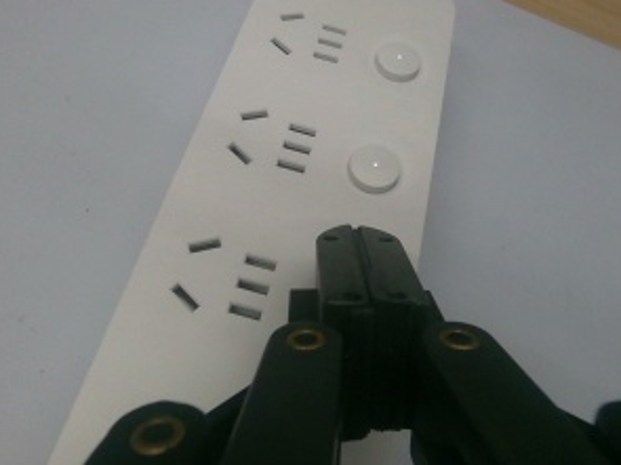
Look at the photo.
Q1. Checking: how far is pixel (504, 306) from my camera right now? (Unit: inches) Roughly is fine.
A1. The camera is 6 in from pixel (504, 306).

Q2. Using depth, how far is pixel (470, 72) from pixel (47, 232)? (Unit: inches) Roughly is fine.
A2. It's about 7 in.

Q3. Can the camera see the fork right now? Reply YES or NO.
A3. NO

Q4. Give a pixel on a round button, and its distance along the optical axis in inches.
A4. (373, 167), 5 in

